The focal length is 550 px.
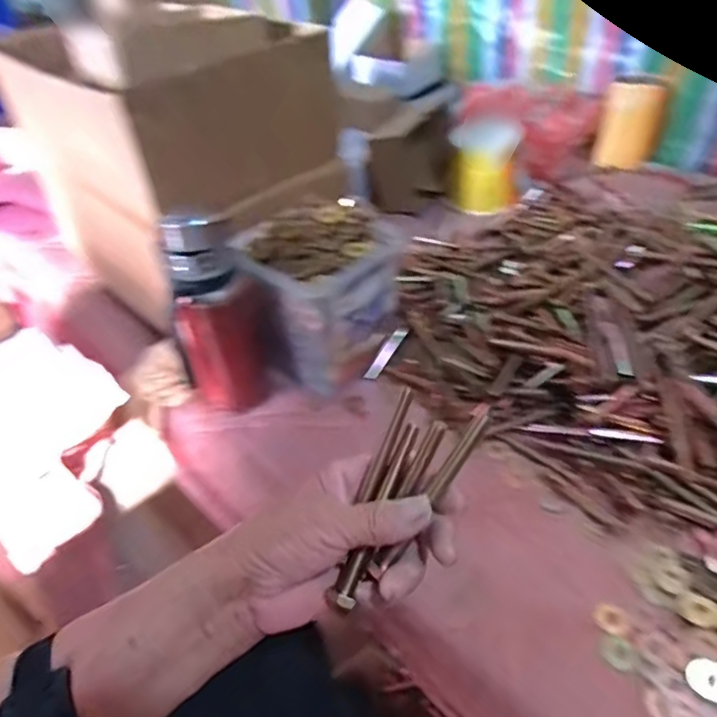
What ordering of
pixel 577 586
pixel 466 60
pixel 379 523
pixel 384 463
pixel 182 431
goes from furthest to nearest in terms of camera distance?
pixel 466 60
pixel 182 431
pixel 577 586
pixel 384 463
pixel 379 523

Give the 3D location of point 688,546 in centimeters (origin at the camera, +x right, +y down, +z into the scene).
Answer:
(27.9, 15.9, 46.4)

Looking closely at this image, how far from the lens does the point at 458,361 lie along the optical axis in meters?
0.620

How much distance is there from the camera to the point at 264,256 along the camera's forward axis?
0.589m

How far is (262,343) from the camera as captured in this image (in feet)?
1.952

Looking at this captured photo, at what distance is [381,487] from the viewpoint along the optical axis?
30.8 cm

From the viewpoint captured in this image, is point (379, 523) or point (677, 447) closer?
point (379, 523)

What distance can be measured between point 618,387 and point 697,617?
0.199 m

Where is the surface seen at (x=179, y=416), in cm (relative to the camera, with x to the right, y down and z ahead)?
(-20.7, 6.7, 63.5)

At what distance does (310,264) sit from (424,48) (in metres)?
0.786

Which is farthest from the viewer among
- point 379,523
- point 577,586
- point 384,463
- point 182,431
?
point 182,431

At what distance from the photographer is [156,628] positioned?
11.05 inches

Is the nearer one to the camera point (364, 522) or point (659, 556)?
point (364, 522)

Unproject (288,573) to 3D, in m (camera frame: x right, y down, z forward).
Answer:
(-0.036, 0.111, 0.284)

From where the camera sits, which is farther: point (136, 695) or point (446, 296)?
point (446, 296)

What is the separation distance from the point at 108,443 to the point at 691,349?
106.1 cm

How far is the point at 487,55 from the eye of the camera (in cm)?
105.6

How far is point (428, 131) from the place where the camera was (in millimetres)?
877

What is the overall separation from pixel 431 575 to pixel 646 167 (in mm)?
825

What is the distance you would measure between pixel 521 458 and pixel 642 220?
0.305 metres

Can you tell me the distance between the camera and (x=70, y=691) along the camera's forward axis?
27.5 cm

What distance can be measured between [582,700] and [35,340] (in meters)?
1.456

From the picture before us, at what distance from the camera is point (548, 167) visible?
91.2 cm
